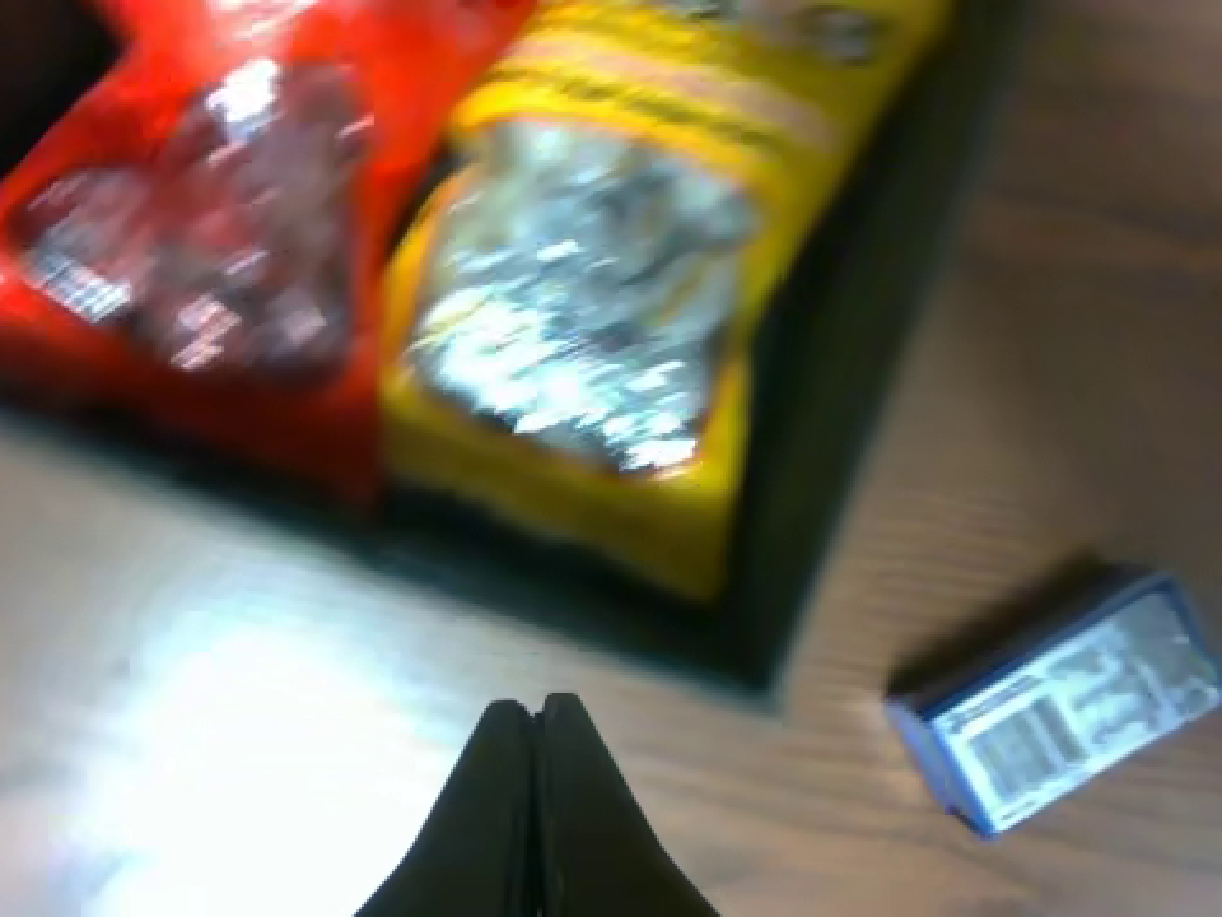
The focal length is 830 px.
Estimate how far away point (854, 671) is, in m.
0.233
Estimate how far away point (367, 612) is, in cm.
22.8
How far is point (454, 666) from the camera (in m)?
0.229
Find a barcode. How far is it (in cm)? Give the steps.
Location: (1027, 711)
Edges: (987, 773), (1067, 729)
Apparent size = sqrt((1067 - 987)^2 + (773 - 729)^2) = 91 px
True size ≈ 2.4 cm
Distance = focal length * true size / apparent size = 830 * 2.4 / 91 = 21.9 cm
